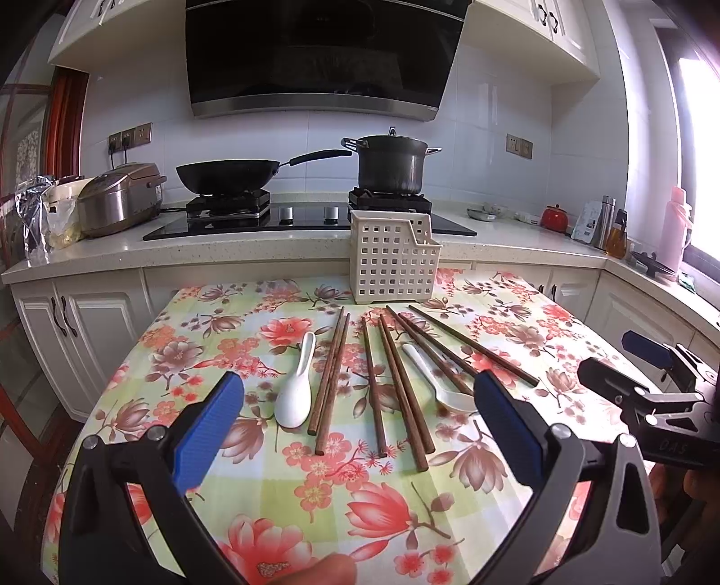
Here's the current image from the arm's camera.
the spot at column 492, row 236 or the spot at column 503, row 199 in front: The spot at column 492, row 236.
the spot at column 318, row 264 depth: 0.52 m.
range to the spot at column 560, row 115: 0.90 m.
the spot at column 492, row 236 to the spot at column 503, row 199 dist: 0.66 m.
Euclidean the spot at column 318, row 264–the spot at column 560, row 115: 1.44 m.
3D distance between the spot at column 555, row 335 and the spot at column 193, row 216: 0.86 m.
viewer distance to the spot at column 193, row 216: 0.62 m.
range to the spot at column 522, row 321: 0.44 m.
